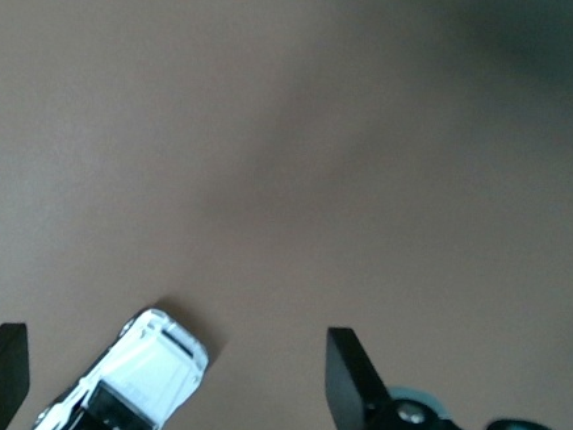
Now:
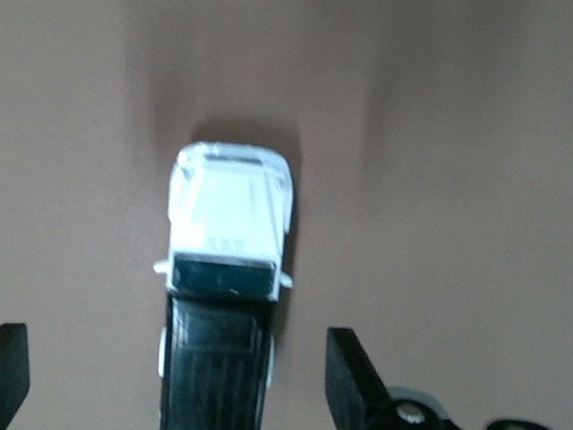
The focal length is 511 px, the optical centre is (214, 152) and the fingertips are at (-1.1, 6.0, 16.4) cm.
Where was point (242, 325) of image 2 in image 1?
out of view
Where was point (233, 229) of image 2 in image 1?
[147, 388]
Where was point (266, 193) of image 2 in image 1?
[182, 380]
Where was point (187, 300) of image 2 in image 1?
[88, 418]
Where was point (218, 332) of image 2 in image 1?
out of view
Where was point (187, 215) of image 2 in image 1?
[125, 359]
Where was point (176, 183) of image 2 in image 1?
[132, 333]
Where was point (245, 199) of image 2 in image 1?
[167, 375]
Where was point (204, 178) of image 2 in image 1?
[152, 344]
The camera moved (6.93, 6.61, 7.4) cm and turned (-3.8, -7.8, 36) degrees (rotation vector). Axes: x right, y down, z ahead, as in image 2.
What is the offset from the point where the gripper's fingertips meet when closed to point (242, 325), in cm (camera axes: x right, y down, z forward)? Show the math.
In image 1: out of view, so can't triangulate
Depth: about 20.4 cm
Right of the camera = (x - centre x) * depth / focal length = (242 - 214) * 20.4 / 511 = 1.1 cm
Down from the camera = (y - centre y) * depth / focal length = (325 - 152) * 20.4 / 511 = 6.9 cm
From the fingertips = (right, down, depth) - fingertips = (1.1, 6.9, 20.4) - (-1.1, 6.0, 16.4) = (2.2, 0.9, 4.0) cm
Between the fingers? no
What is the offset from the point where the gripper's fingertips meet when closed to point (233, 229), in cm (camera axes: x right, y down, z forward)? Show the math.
In image 1: (147, 388)
Lens distortion: small
With the camera's turn undone = (147, 388) rotated by (3.8, 7.8, -36) degrees = (352, 326)
Disparity in x = 352 - 233 = 119 px
Pixels from centre = 352 - 214 = 138 px
Depth = (focal length * move right - pixels from centre * move ahead) / disparity = (511 * 6.93 - 138 * 7.4) / 119 = (3541.23 - 1021.2) / 119 = 2520.03 / 119 = 21.2 cm
Right of the camera = (x - centre x) * depth / focal length = (233 - 214) * 21.2 / 511 = 0.8 cm
Down from the camera = (y - centre y) * depth / focal length = (229 - 152) * 21.2 / 511 = 3.2 cm
From the fingertips = (right, down, depth) - fingertips = (0.8, 3.2, 21.2) - (-1.1, 6.0, 16.4) = (1.9, -2.8, 4.8) cm
Between the fingers? no
